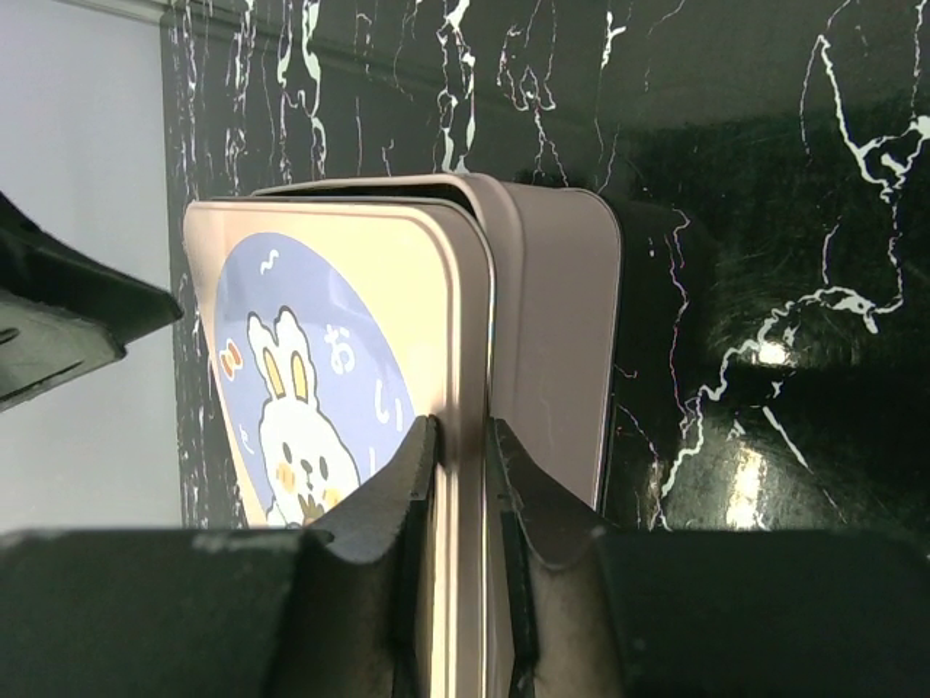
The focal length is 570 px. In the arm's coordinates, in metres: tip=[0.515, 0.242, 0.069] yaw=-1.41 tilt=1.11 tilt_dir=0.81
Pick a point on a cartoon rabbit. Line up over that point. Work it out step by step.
Cartoon rabbit: at (311, 468)
Where the gripper would land: (549, 414)
Gap right in the picture ≈ -0.088 m
Gap up in the picture ≈ -0.027 m
Picture right, in the arm's axes = (cos(yaw), sin(yaw)) = (cos(-1.41), sin(-1.41)) = (0.160, -0.987)
Picture up, in the arm's axes = (-sin(yaw), cos(yaw)) = (0.987, 0.160)
Move = gap right × picture right + gap up × picture up = -0.088 × (0.160, -0.987) + (-0.027) × (0.987, 0.160) = (-0.041, 0.083) m
New position = tip + move = (0.515, 0.242) + (-0.041, 0.083) = (0.474, 0.325) m
Length of the move = √((-0.041)² + 0.083²) = 0.093 m
Lined up before the move (within 0.02 m)? 0.093 ≥ 0.02, so no
